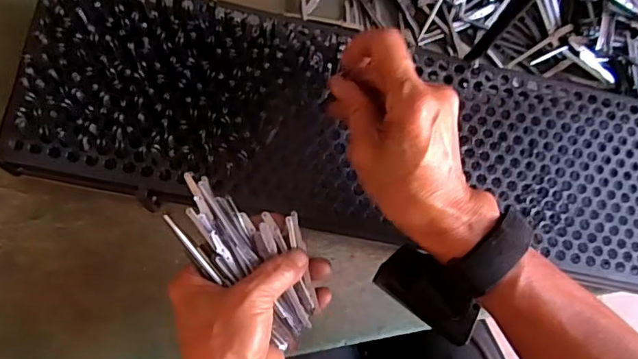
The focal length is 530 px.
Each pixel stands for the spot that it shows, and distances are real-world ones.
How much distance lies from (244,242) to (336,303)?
0.411 feet

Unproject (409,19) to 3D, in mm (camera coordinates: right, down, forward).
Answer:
(77, -134, 470)

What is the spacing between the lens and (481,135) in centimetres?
39.7

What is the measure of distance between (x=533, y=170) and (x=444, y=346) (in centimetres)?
17.3

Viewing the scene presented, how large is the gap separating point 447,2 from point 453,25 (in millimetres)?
19

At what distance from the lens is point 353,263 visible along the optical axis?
1.389 feet

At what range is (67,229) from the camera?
1.315ft

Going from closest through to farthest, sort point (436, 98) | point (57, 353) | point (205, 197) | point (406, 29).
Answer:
point (436, 98) < point (205, 197) < point (57, 353) < point (406, 29)

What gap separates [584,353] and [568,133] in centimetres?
18.1

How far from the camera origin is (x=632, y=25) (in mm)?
463

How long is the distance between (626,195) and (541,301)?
15.6 cm

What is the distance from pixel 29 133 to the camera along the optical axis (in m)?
0.346

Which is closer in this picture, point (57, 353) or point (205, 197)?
point (205, 197)

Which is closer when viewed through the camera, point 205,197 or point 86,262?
point 205,197

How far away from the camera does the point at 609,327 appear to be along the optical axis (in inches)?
11.52

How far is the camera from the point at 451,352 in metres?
0.458

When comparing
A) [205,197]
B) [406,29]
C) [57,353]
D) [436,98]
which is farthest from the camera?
[406,29]

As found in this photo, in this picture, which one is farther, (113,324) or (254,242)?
(113,324)

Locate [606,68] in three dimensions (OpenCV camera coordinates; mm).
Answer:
(249, -94, 475)

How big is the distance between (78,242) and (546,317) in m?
0.328

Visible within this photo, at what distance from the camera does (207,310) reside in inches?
11.44

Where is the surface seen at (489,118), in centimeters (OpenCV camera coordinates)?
(12.6, -4.4, 40.1)

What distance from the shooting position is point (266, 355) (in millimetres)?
293
